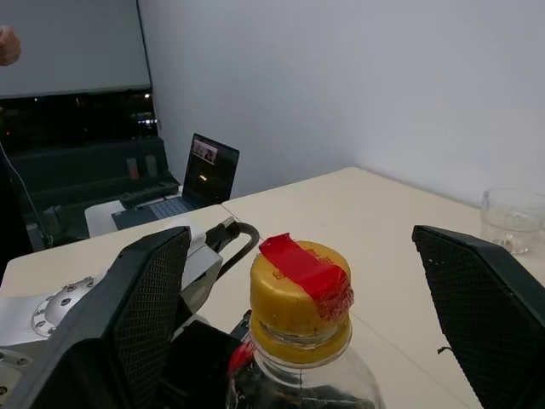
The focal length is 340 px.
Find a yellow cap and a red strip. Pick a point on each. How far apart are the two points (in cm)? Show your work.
Yellow cap: pixel (284, 310), depth ≈ 8.1 cm
Red strip: pixel (322, 280), depth ≈ 8.3 cm
Difference in the image plane ≈ 1.2 cm
Depth difference = 8.3 - 8.1 = 0.2 cm
Total distance = √(difference in the image plane² + depth difference²) = √(1.2² + 0.2²) = 1.2 cm
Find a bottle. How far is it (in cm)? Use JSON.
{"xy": [295, 361], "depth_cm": 8.9}
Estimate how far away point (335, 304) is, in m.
0.083
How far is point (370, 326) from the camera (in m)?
0.368
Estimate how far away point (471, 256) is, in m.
0.074
